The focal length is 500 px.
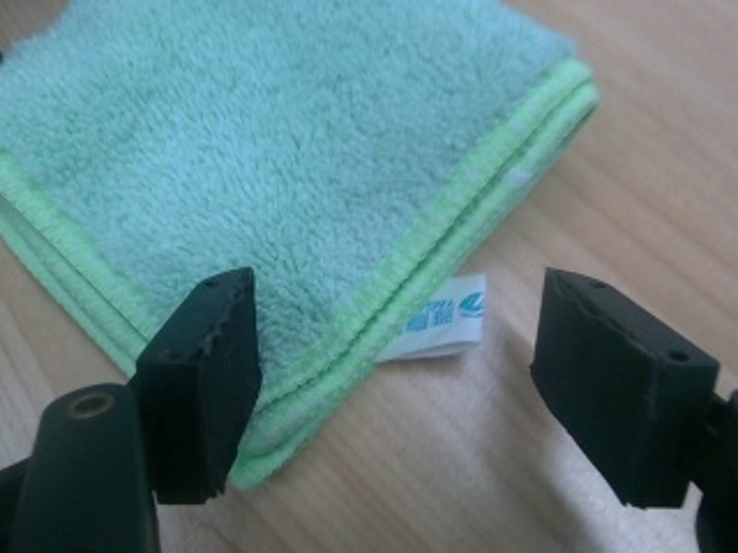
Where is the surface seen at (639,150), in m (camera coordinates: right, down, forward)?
(0.074, -0.034, 0.138)

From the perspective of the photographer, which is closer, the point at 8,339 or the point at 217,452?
the point at 217,452

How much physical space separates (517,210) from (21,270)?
134 millimetres

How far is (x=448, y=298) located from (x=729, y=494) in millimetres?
64

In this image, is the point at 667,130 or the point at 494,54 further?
the point at 667,130

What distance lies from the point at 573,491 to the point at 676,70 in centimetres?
12.4

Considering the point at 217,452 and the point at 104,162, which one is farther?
the point at 104,162

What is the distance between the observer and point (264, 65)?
11.5cm

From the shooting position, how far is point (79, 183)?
0.121m

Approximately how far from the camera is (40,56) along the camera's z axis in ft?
0.407

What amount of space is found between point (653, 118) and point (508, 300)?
0.234ft

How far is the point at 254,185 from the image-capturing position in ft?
0.365

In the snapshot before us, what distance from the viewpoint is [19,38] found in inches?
6.61

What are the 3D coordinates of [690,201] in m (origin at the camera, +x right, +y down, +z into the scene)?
(0.083, -0.019, 0.131)

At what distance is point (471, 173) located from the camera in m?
0.116

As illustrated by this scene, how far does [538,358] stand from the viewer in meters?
0.097

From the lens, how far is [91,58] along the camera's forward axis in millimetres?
126

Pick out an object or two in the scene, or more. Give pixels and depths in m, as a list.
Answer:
- small label [441, 321]: 0.115 m
